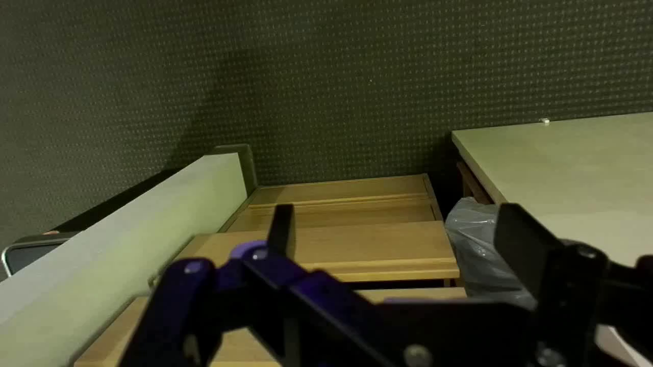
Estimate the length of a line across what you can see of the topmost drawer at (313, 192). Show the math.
Physical span ≈ 61.5 cm
Edges: (253, 196), (425, 185)
Span in pixels = √((425 − 253)² + (196 − 185)²) = 172 px
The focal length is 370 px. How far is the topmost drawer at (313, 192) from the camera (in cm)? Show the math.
Depth = focal length × physical span ÷ span in pixels = 370 × 61.5 ÷ 172 = 132.3 cm
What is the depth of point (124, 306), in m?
0.722
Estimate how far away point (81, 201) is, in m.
1.572
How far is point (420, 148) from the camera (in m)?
1.324
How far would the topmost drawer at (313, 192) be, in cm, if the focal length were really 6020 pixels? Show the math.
Depth = focal length × physical span ÷ span in pixels = 6020 × 61.5 ÷ 172 = 2152.5 cm
